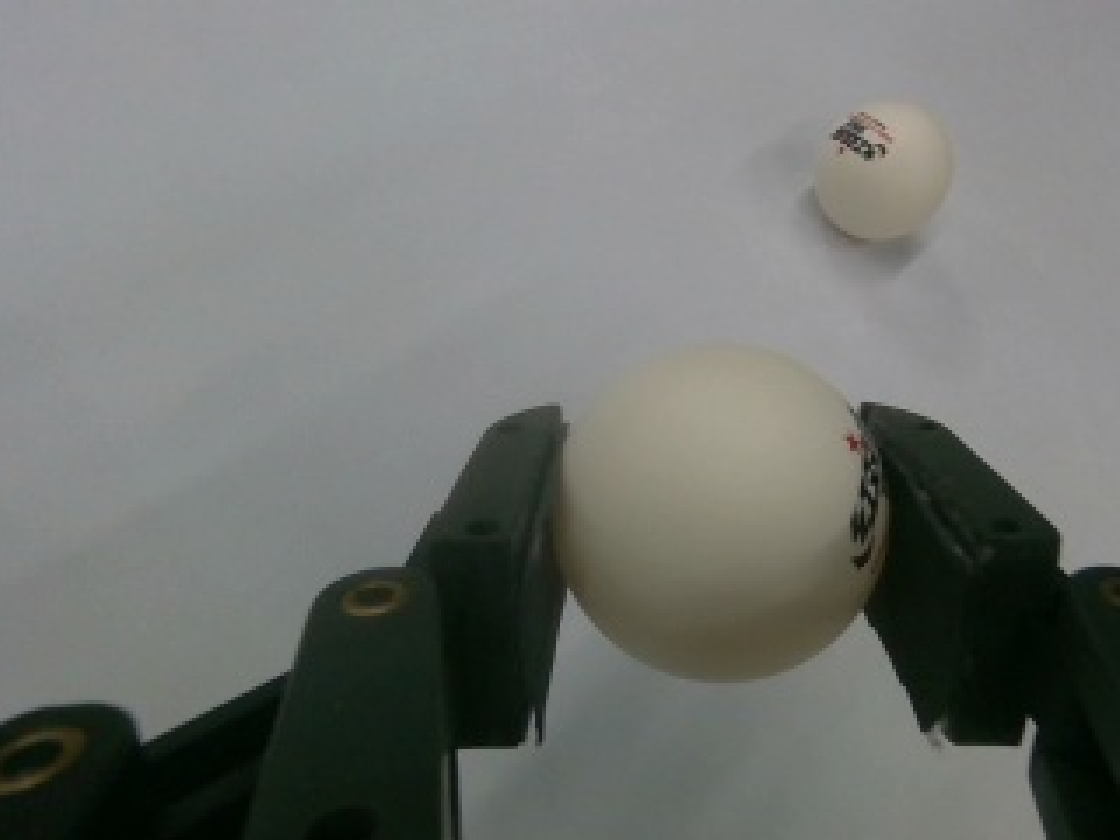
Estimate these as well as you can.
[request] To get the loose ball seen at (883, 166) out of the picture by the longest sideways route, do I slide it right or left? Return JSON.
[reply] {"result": "left"}
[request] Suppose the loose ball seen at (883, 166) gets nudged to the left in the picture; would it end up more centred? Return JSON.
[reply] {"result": "yes"}
